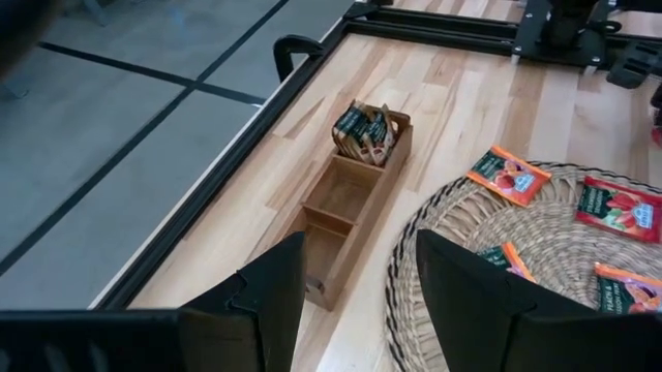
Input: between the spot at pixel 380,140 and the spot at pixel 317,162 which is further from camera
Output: The spot at pixel 317,162.
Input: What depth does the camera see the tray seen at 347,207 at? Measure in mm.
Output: 411 millimeters.
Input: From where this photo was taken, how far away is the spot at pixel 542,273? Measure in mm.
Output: 338 millimeters.
